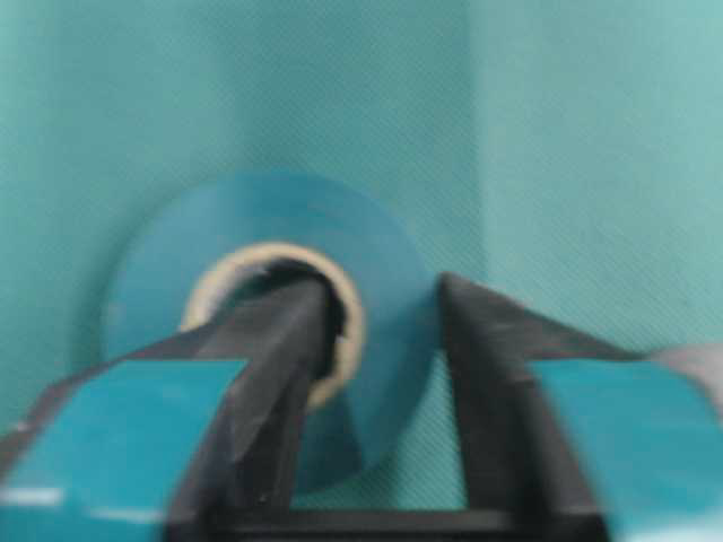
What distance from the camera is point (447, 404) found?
0.537 ft

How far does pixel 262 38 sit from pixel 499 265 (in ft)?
0.255

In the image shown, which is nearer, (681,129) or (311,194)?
(311,194)

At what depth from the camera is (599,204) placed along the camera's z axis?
17.0 cm

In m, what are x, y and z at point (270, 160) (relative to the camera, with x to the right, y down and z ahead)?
(-0.019, -0.025, 0.168)

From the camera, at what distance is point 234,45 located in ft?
0.561

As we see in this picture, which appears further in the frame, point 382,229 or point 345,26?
point 345,26

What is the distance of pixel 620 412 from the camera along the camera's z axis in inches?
3.52

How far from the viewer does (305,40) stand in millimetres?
172

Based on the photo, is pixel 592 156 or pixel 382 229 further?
pixel 592 156

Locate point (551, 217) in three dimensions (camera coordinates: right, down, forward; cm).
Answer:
(4.7, -1.1, 16.9)

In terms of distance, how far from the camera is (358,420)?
14.5 cm

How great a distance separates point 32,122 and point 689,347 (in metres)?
0.156

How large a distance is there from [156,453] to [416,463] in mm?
86

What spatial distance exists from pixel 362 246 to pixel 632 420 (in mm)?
72

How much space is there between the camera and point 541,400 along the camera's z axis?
9.5cm

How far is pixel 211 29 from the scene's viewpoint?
171mm

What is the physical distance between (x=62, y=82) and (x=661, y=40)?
14.4 centimetres

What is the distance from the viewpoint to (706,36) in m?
0.175

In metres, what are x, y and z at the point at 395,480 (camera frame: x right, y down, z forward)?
(0.010, 0.048, 0.162)

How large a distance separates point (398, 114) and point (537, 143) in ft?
0.111
